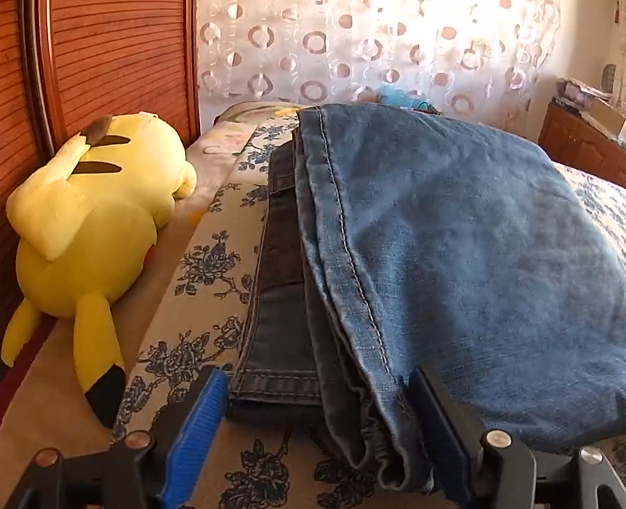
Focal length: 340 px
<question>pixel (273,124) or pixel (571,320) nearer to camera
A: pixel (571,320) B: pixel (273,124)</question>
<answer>A</answer>
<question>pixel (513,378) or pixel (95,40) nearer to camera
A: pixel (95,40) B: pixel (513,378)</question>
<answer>B</answer>
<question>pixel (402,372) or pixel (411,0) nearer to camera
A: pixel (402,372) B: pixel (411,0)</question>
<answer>A</answer>
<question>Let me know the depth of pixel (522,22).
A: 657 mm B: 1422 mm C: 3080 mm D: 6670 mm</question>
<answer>B</answer>
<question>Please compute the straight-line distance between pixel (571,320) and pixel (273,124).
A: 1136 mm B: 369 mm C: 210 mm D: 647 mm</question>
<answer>B</answer>
